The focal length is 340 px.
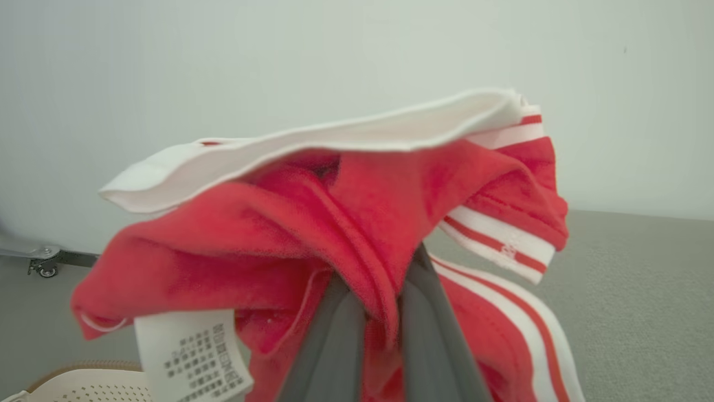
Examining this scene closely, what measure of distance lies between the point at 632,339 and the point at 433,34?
1.418 feet

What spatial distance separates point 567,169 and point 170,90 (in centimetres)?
70.8

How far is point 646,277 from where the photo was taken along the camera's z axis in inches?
14.62

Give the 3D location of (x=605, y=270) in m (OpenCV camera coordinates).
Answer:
(0.292, 0.081, 0.384)

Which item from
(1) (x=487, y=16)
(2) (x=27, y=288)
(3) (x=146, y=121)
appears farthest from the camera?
(2) (x=27, y=288)

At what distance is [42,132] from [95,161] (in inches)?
5.71

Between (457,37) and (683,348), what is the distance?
0.44 m

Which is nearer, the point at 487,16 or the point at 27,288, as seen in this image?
the point at 487,16

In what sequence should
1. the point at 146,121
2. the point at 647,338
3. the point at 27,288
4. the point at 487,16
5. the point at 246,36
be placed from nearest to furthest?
1. the point at 647,338
2. the point at 487,16
3. the point at 246,36
4. the point at 146,121
5. the point at 27,288

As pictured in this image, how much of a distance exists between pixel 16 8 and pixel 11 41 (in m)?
0.08

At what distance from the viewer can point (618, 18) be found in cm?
40.9

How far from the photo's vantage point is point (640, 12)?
39.9cm

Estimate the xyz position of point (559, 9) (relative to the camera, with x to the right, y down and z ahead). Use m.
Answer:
(0.259, -0.244, 0.422)

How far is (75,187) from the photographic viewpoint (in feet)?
2.78

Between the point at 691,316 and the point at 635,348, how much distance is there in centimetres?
9.5

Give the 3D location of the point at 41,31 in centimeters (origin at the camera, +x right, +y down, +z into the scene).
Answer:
(-61.1, -32.9, 64.6)

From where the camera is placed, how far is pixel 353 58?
52.7 cm

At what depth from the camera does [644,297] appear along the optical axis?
13.54 inches

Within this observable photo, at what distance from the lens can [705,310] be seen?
0.33 metres

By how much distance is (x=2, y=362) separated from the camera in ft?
2.13

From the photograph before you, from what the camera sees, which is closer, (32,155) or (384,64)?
(384,64)

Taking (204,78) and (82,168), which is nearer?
(204,78)

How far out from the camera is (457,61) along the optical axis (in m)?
0.49
